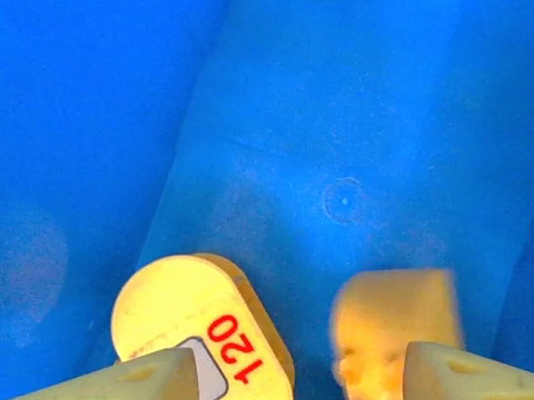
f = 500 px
Query: Which way should the gripper move sideways to get away from the small pale tag at x=207, y=376, left or right?
Result: right
Query: Pretend the robot grabs the blue bin at x=398, y=63 and brings it to the small pale tag at x=207, y=376. Does the gripper carry it left or right in the frame?
Result: left
Query: Take the small pale tag at x=207, y=376 as the reference point: in the frame, is the blue bin at x=398, y=63 up or down from it?
Result: up
Query: Assess: does a 73 millimetres forward motion of the gripper leave the fingertips short of the small pale tag at x=207, y=376?
Result: no
Query: Moving the gripper 200 millimetres ahead, are its fingertips left short of the blue bin at x=398, y=63?
Result: no
